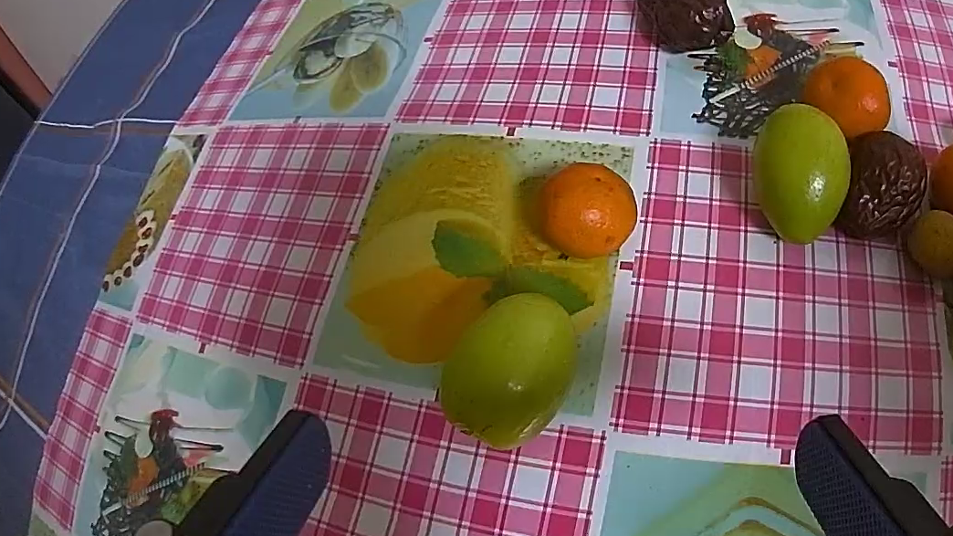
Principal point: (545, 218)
Input: how far is the orange mandarin from the camera along each axis (x right, y down, z forward)? give three numbers in centimeters.
Output: [1.0, -1.4, 19.1]
